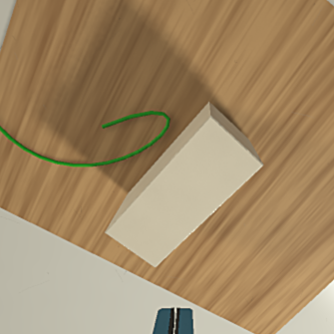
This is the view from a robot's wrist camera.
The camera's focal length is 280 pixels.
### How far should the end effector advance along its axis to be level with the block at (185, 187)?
roughly 10.2 centimeters

